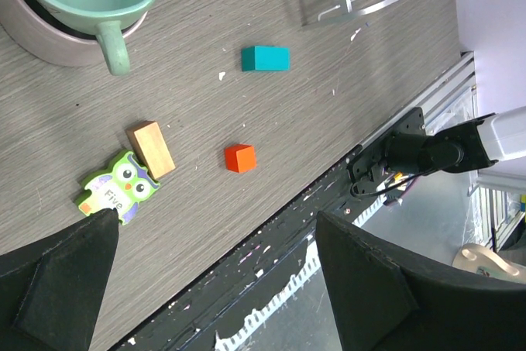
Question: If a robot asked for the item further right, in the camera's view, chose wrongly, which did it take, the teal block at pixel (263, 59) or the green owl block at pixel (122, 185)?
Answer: The green owl block

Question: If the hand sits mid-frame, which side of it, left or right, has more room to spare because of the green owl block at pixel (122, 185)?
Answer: Right

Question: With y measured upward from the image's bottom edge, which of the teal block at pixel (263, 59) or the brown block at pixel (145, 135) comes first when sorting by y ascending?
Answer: The brown block

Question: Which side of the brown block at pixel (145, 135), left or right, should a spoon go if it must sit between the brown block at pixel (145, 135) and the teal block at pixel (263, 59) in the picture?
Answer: Right

